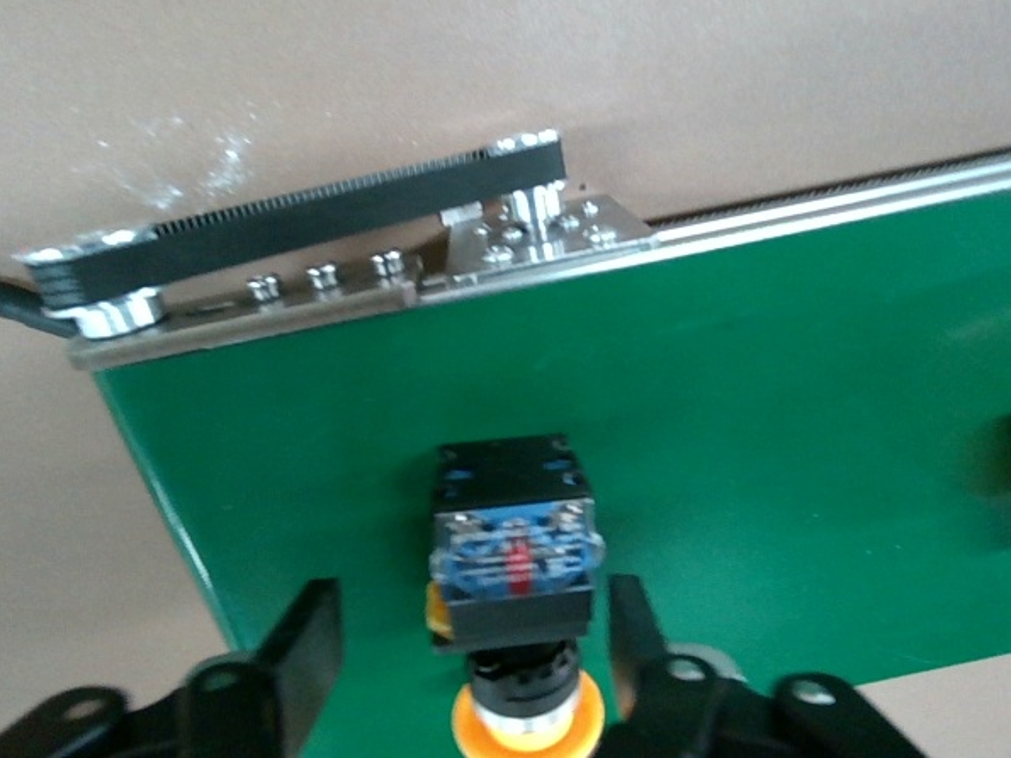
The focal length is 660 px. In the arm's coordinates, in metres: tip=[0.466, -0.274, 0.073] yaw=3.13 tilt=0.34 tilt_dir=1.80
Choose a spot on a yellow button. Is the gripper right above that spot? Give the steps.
Yellow button: at (512, 580)
Spot straight below the gripper: (475, 606)
Offset right in the image ≈ 0.008 m
Offset up in the image ≈ 0.026 m
Image right, in the arm's axes = (cos(yaw), sin(yaw)) = (cos(3.13), sin(3.13)) = (-1.000, 0.012)
Image up, in the arm's axes = (-sin(yaw), cos(yaw)) = (-0.012, -1.000)
Move = offset right · image right + offset up · image up = 0.008 · (-1.000, 0.012) + 0.026 · (-0.012, -1.000) = (-0.008, -0.026) m
Target = tip + move = (0.466, -0.274) + (-0.008, -0.026) = (0.458, -0.300) m
Length of the move = √((-0.008)² + (-0.026)²) = 0.027 m
Lined up (within 0.02 m)? 0.027 ≥ 0.02, so no
